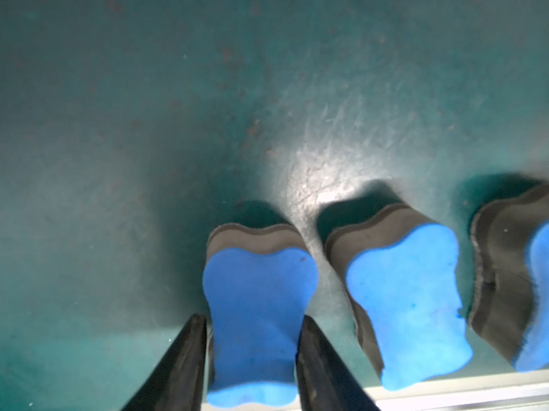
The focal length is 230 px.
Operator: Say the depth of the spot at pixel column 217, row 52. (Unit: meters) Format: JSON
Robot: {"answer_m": 0.065}
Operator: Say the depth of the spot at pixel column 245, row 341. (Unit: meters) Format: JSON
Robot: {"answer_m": 0.077}
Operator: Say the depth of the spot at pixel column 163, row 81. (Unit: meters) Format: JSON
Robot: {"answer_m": 0.066}
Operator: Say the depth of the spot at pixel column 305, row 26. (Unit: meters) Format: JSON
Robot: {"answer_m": 0.067}
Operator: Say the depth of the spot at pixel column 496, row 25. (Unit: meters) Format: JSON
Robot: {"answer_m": 0.075}
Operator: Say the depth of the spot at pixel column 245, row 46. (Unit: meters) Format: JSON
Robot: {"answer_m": 0.066}
